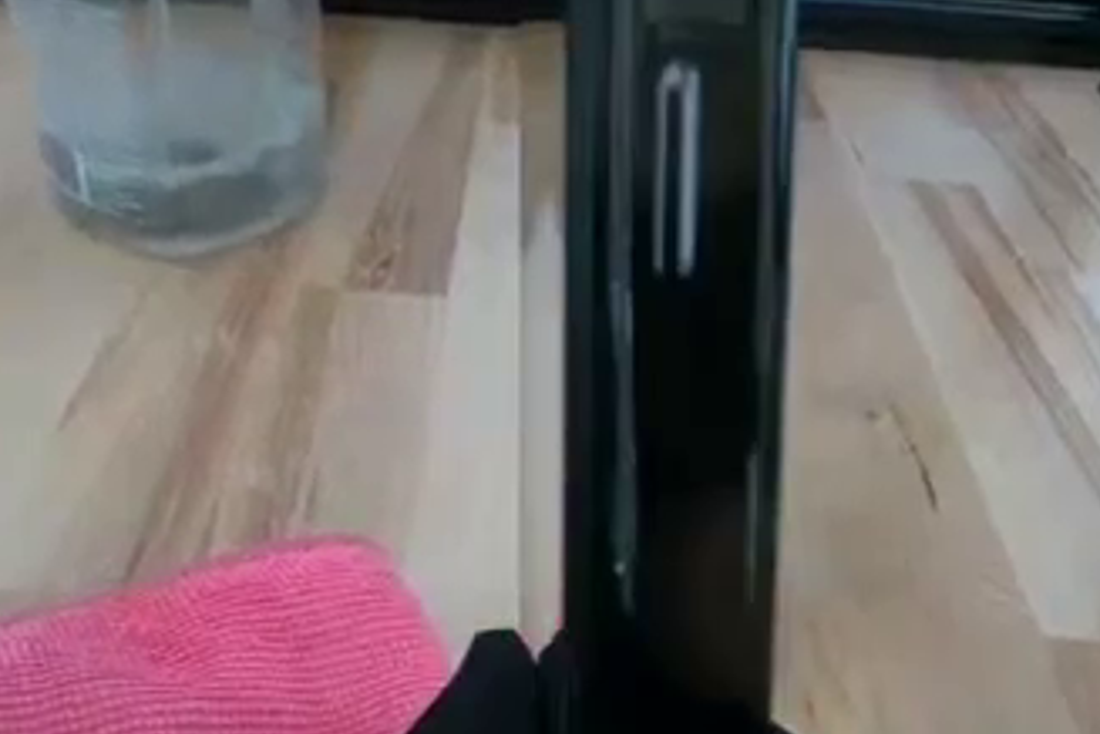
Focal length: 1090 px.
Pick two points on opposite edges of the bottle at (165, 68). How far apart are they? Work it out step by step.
Real size: about 8.0 cm
Edge pixels: (34, 76), (316, 61)
Size in pixels = sqrt((316 - 34)^2 + (76 - 61)^2) = 282 px
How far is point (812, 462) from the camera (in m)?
0.273
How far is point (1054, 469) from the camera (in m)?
0.275
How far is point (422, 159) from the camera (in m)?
0.392
